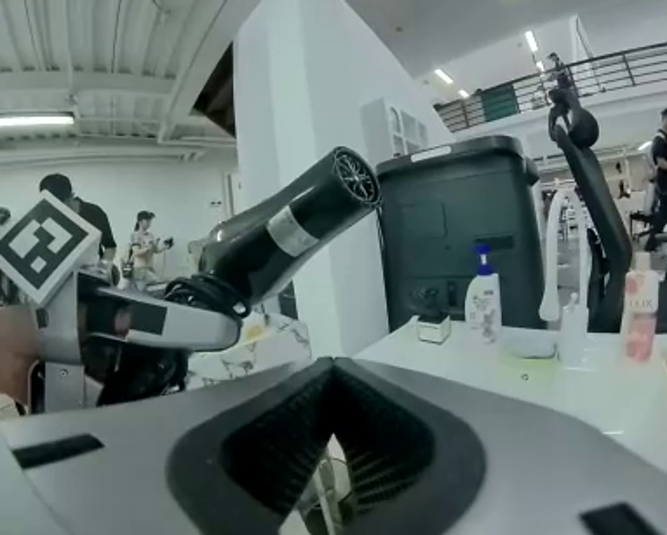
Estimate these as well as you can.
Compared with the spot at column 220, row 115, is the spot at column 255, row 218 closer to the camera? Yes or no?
Yes
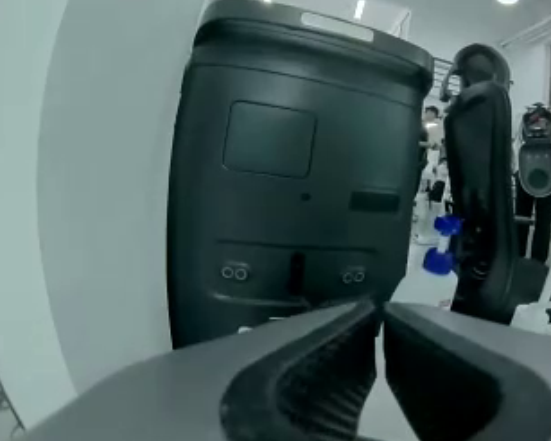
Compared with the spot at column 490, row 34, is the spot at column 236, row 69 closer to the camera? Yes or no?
Yes
